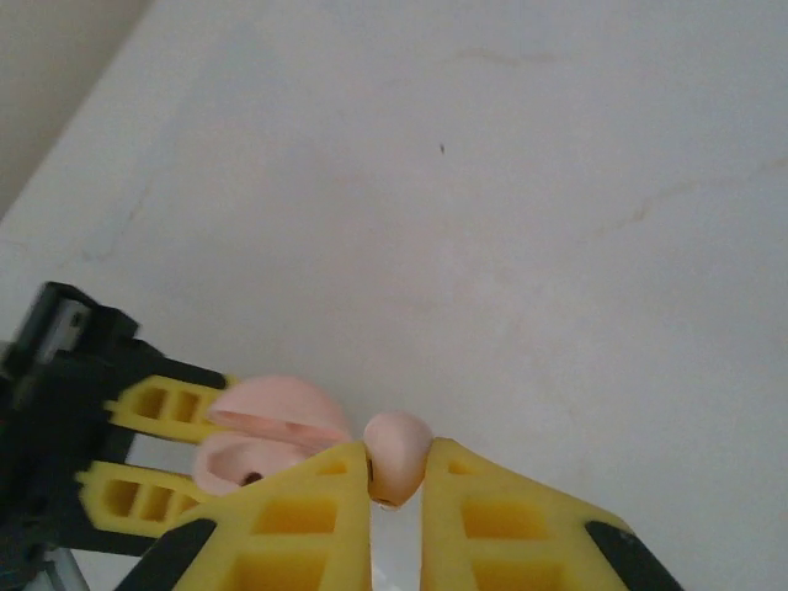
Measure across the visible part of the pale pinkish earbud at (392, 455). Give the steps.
True size ≈ 1.7 cm
Edges: (381, 504), (403, 413)
Size in pixels = √((403 - 381)² + (504 - 413)²) = 94 px
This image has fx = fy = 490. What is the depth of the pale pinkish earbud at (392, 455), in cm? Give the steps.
Distance = focal length × true size / size in pixels = 490 × 1.7 / 94 = 8.9 cm
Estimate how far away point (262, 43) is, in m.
0.402
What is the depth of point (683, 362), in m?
0.198
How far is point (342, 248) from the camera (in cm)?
29.5
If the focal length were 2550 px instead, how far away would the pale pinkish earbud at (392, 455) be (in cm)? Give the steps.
Distance = focal length × true size / size in pixels = 2550 × 1.7 / 94 = 46.1 cm
